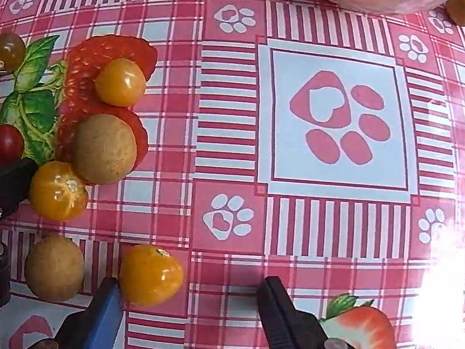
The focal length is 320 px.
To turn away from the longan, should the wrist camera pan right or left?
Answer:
right
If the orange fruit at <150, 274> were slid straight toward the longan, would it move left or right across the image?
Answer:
left
